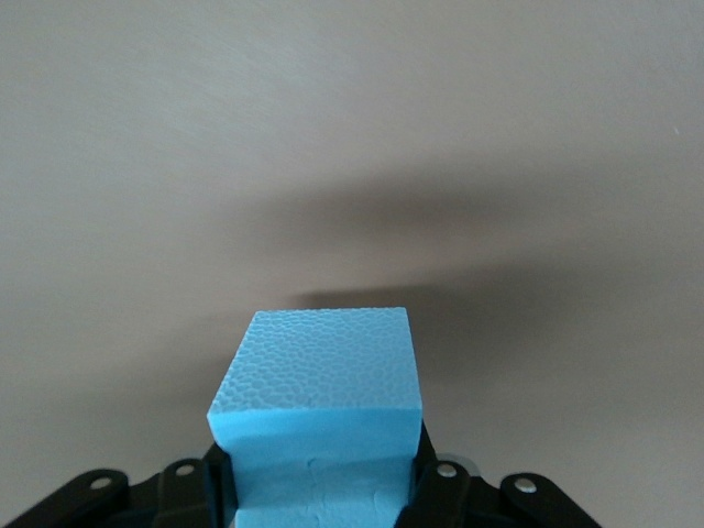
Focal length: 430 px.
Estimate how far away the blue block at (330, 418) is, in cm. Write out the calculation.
Real size: about 6.0 cm
Opposite edges: (208, 418), (421, 418)
Size in pixels = 421 - 208 = 213 px
Depth = focal length * real size / size in pixels = 430 * 6.0 / 213 = 12.1 cm
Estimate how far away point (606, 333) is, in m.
0.227
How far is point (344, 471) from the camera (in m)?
0.126
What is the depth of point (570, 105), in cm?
18.9
